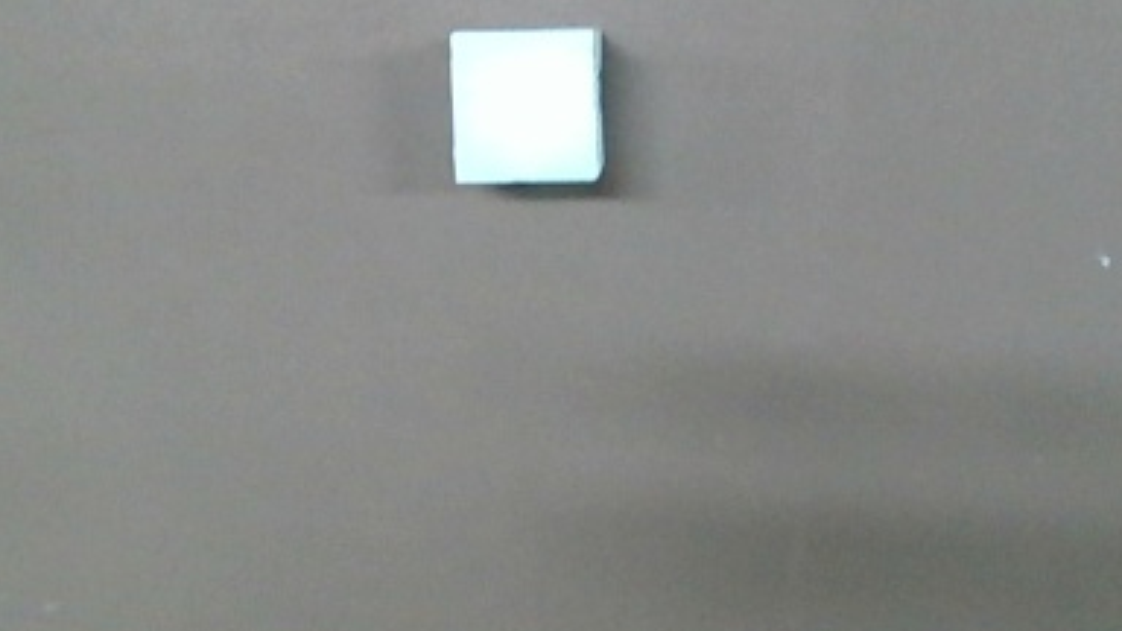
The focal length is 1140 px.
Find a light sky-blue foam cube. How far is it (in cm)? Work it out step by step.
Pixel: (530, 109)
Edge pixels: (527, 30), (527, 182)
Size in pixels = 182 − 30 = 152 px
True size ≈ 6.1 cm
Depth = focal length × true size / size in pixels = 1140 × 6.1 / 152 = 45.8 cm
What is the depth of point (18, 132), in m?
0.533
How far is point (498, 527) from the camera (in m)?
0.564
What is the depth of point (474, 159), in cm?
46.8
